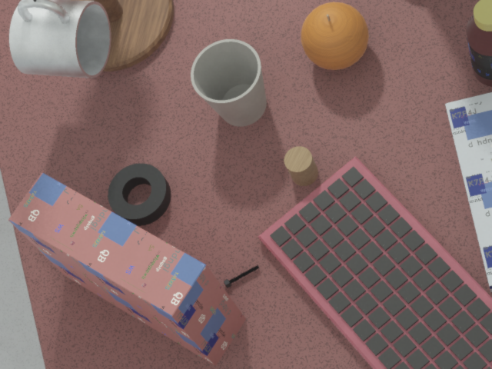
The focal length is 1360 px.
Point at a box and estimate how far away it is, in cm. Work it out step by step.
Position in the image: (129, 267)
Edge pixels: (21, 201), (238, 331)
Apparent span = √((238 − 21)² + (331 − 201)²) = 253 px
Actual span ≈ 25.0 cm
Depth = focal length × actual span / apparent span = 1360 × 25.0 / 253 = 134.4 cm
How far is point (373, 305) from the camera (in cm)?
131.6
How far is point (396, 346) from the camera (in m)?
1.29
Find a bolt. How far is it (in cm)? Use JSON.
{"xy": [229, 282], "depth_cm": 137.2}
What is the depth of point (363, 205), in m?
1.36
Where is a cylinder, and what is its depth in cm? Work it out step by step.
Position in the image: (301, 166)
Edge pixels: (292, 147), (310, 184)
Apparent span = √((310 − 292)² + (184 − 147)²) = 41 px
Actual span ≈ 4.4 cm
Depth = focal length × actual span / apparent span = 1360 × 4.4 / 41 = 146.0 cm
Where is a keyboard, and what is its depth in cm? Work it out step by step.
Position in the image: (383, 277)
Edge pixels: (340, 332), (440, 245)
Apparent span = √((440 − 340)² + (332 − 245)²) = 133 px
Actual span ≈ 13.0 cm
Depth = focal length × actual span / apparent span = 1360 × 13.0 / 133 = 132.9 cm
